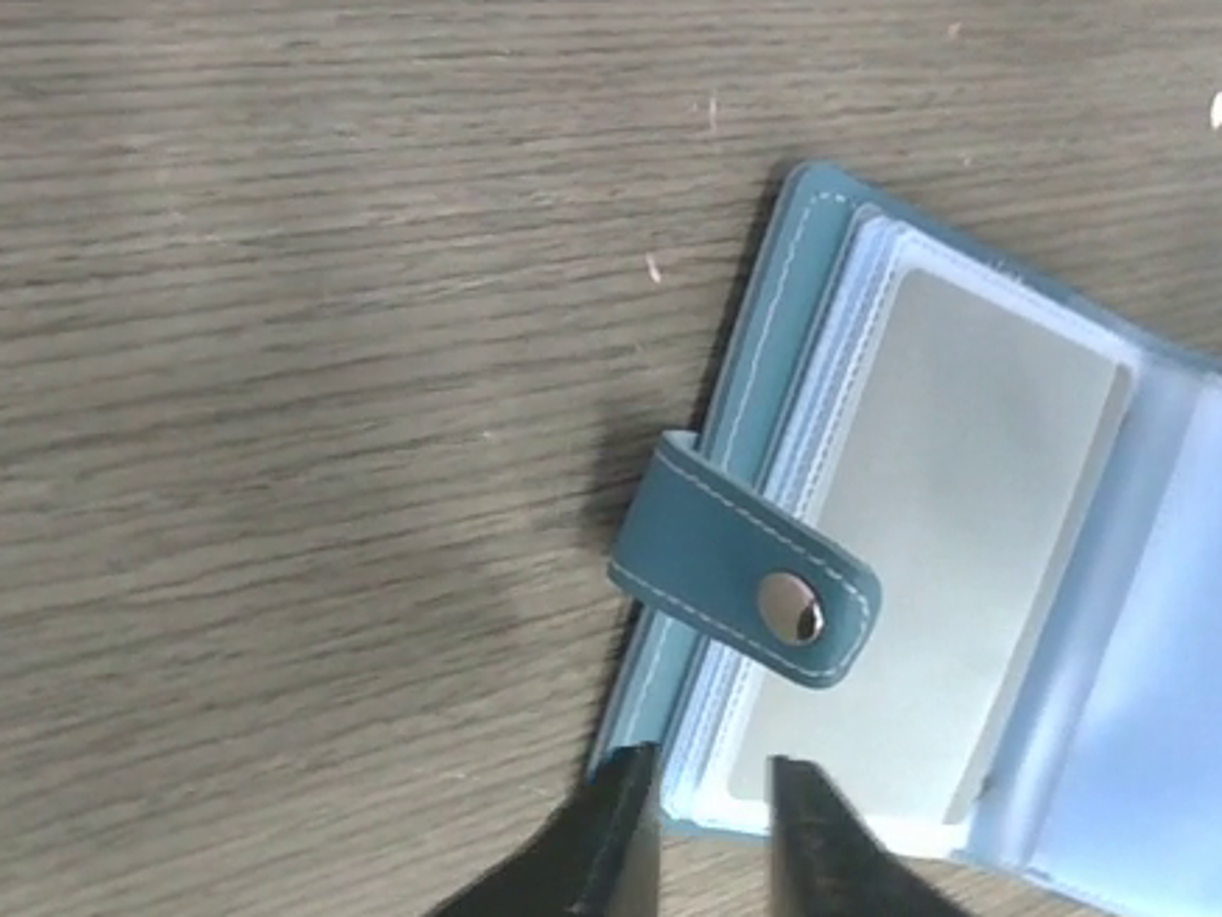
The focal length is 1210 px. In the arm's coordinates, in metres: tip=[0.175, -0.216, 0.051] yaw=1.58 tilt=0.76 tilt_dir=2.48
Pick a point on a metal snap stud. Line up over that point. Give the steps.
Metal snap stud: at (784, 599)
Where the gripper would land: (572, 685)
Offset right in the image ≈ 0.017 m
Offset up in the image ≈ 0.019 m
Image right, in the arm's axes = (cos(yaw), sin(yaw)) = (cos(1.58), sin(1.58)) = (-0.009, 1.000)
Image up, in the arm's axes = (-sin(yaw), cos(yaw)) = (-1.000, -0.009)
Move = offset right × image right + offset up × image up = 0.017 × (-0.009, 1.000) + 0.019 × (-1.000, -0.009) = (-0.019, 0.017) m
Goal = tip + move = (0.175, -0.216) + (-0.019, 0.017) = (0.156, -0.199) m
Distance to move = √((-0.019)² + 0.017²) = 0.025 m
Lined up to begin with (within 0.02 m)? 0.025 ≥ 0.02, so no
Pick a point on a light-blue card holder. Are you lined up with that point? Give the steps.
Light-blue card holder: at (1055, 574)
Where the gripper would land: (572, 685)
Offset right in the image ≈ 0.088 m
Offset up in the image ≈ 0.008 m
Image right, in the arm's axes = (cos(yaw), sin(yaw)) = (cos(1.58), sin(1.58)) = (-0.009, 1.000)
Image up, in the arm's axes = (-sin(yaw), cos(yaw)) = (-1.000, -0.009)
Move = offset right × image right + offset up × image up = 0.088 × (-0.009, 1.000) + 0.008 × (-1.000, -0.009) = (-0.009, 0.088) m
Goal = tip + move = (0.175, -0.216) + (-0.009, 0.088) = (0.166, -0.128) m
Distance to move = √((-0.009)² + 0.088²) = 0.088 m
Lined up (within 0.02 m)? 0.088 ≥ 0.02, so no
